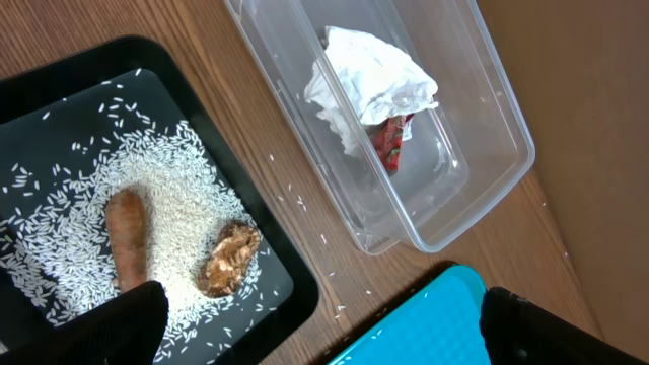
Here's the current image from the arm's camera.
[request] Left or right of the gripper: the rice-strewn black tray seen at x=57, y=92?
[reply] Left.
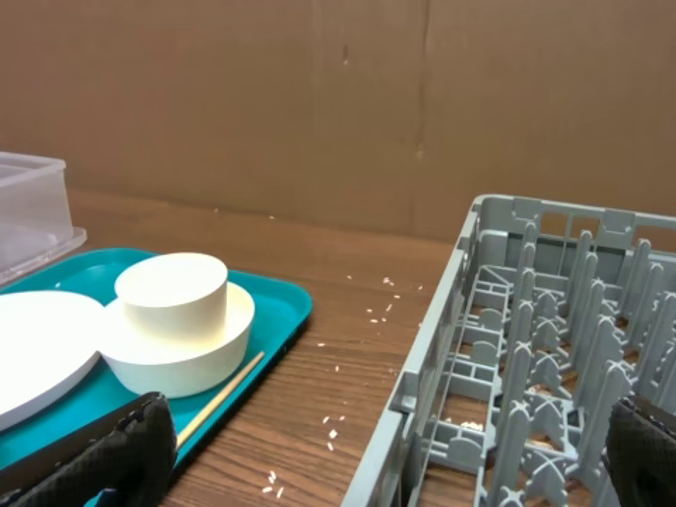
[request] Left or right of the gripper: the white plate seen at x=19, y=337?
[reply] Left.
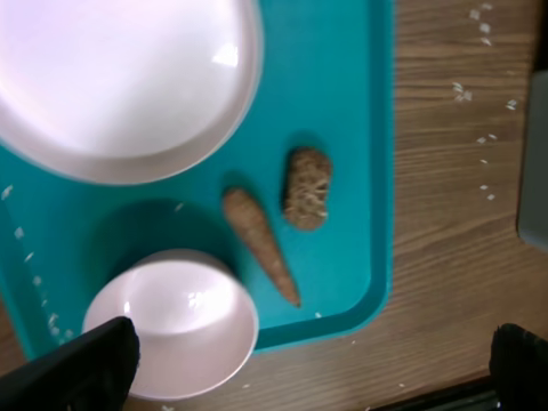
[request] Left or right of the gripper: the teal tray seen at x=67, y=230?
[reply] Left.
